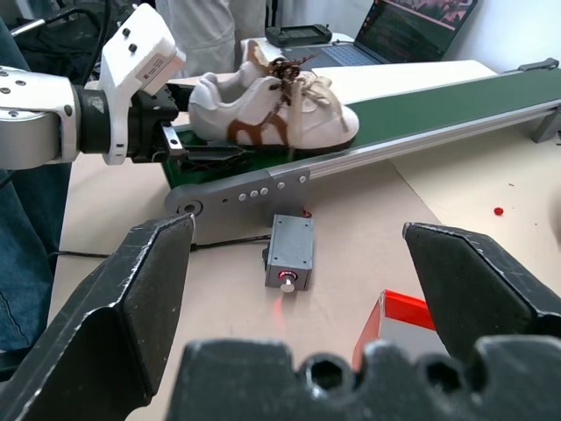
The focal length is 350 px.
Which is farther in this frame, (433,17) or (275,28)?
(275,28)

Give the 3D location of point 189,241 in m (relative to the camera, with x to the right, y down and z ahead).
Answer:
(-0.026, 0.010, 0.102)

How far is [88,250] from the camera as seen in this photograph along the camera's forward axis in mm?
315

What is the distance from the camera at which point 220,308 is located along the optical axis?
0.933 ft

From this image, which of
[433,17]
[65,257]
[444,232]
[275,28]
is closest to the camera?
[444,232]

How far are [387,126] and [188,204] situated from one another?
23.7cm

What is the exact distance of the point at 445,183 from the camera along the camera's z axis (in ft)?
1.399

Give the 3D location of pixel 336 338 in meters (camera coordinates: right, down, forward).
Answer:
(0.047, 0.104, 0.275)

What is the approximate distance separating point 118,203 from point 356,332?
26.6 cm

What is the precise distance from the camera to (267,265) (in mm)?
282

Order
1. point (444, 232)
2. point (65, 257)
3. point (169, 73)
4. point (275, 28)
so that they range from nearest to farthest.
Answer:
point (444, 232) → point (169, 73) → point (65, 257) → point (275, 28)

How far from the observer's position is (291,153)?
0.328m

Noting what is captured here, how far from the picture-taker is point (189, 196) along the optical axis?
0.884 ft

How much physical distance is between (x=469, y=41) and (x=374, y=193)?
1.954ft

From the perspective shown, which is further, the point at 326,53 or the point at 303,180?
the point at 326,53

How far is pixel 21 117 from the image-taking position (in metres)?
0.208

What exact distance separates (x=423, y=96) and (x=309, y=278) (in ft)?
0.989

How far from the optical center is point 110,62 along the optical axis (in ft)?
0.789

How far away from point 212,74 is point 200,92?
0.026 m

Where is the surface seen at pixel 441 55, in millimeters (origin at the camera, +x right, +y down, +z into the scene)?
(375, -346, 786)

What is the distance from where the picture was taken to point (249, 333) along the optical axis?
271 mm

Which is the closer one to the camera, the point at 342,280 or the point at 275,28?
the point at 342,280

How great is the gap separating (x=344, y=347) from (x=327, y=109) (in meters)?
0.203
